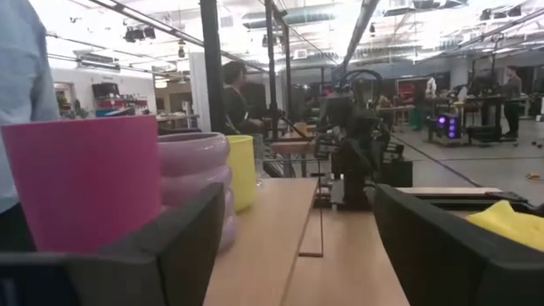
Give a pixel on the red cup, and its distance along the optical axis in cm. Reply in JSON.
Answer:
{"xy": [83, 183], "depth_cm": 15.3}

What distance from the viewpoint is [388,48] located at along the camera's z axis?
560.6cm

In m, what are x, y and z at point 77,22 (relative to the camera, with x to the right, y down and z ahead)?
(-3.467, -2.319, 5.110)

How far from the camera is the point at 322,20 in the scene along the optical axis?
17.636 ft

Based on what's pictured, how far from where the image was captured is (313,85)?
5.333 m

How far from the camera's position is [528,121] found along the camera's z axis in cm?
589.2

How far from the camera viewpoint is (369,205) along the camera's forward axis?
73.0 centimetres

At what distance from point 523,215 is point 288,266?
23.47 inches

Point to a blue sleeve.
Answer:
(11, 121)

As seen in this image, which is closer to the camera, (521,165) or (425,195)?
(425,195)

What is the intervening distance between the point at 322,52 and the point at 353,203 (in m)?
5.200

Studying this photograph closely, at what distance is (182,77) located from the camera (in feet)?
18.005

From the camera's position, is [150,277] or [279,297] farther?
[279,297]

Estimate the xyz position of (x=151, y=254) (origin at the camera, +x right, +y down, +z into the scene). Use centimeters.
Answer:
(-2.6, 2.2, 6.2)

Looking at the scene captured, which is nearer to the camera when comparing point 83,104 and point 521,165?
point 521,165

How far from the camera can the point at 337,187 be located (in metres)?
0.756

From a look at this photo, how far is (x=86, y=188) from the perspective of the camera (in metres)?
0.154

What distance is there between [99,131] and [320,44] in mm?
5768

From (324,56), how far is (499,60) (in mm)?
3296
